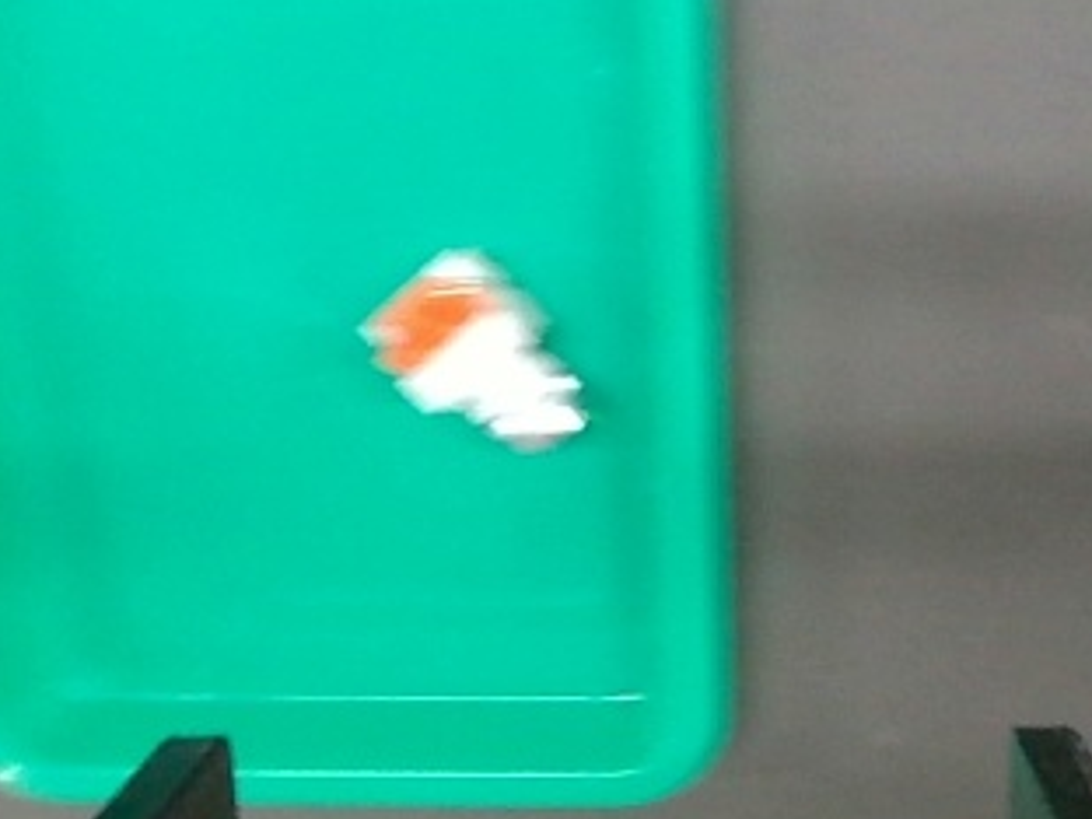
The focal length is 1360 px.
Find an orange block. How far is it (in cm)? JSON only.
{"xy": [477, 351], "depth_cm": 41.1}
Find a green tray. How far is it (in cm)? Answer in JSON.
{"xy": [110, 155], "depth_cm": 43.0}
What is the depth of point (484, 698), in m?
0.475
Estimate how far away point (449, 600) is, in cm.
46.6
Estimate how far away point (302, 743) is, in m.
0.465
